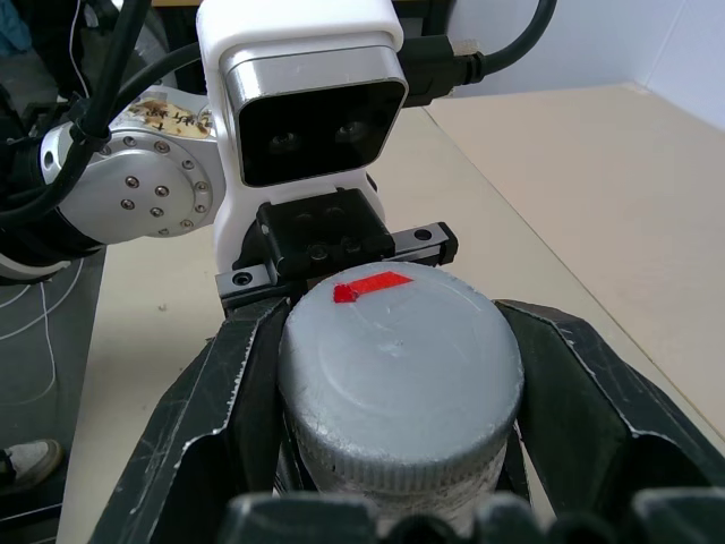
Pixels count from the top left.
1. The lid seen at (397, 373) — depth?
about 0.082 m
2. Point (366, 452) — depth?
about 0.071 m
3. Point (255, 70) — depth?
about 0.093 m
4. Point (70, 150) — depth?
about 0.147 m
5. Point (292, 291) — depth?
about 0.129 m
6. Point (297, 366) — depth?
about 0.085 m
